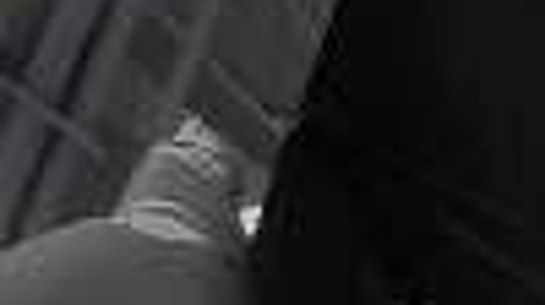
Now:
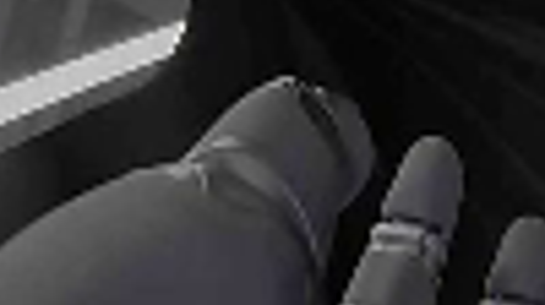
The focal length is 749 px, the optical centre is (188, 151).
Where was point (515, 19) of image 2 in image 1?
out of view
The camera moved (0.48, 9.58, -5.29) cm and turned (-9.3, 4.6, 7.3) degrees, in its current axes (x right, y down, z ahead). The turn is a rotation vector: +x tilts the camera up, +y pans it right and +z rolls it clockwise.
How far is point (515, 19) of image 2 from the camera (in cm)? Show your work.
In image 1: out of view, so can't triangulate
Estimated depth ≈ 122.0 cm
